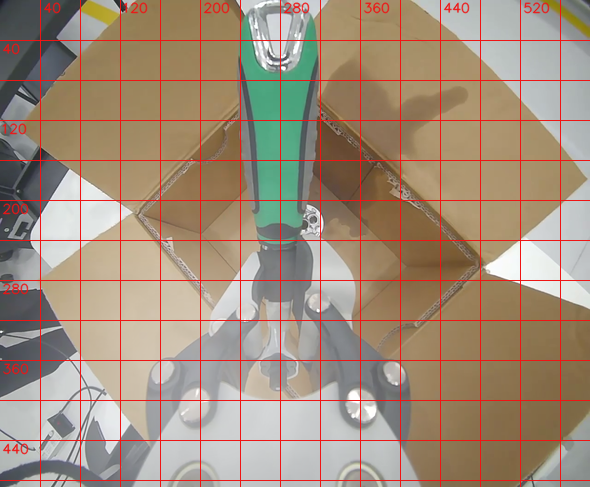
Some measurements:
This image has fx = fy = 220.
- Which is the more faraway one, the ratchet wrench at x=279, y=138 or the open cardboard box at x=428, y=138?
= open cardboard box
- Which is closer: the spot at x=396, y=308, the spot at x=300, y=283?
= spot at x=300, y=283
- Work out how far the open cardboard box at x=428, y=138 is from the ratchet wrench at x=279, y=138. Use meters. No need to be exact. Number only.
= 0.20
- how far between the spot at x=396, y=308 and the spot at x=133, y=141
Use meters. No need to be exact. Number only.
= 0.35
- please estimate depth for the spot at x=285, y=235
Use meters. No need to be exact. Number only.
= 0.10
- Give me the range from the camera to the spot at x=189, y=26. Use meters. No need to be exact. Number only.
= 0.19
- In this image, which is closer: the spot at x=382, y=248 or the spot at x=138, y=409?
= spot at x=138, y=409
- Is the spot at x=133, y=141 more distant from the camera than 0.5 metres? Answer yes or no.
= no
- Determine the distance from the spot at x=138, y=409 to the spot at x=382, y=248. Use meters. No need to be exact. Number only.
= 0.37
